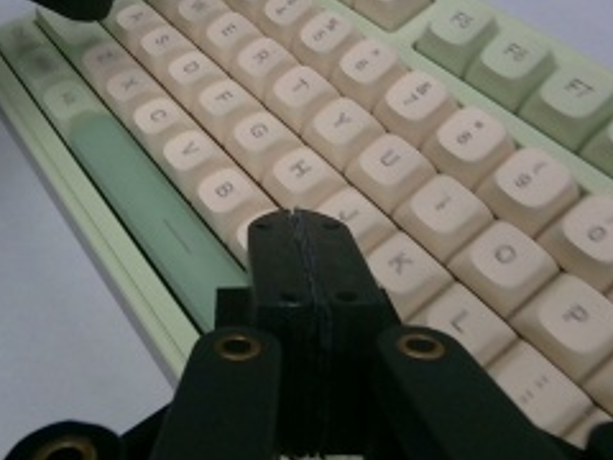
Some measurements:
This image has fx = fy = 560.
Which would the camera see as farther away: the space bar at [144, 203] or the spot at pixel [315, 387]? the space bar at [144, 203]
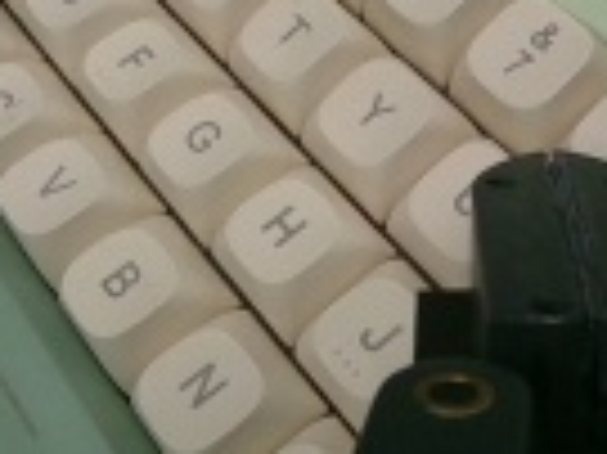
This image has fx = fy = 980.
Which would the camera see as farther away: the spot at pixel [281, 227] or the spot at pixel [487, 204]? the spot at pixel [281, 227]
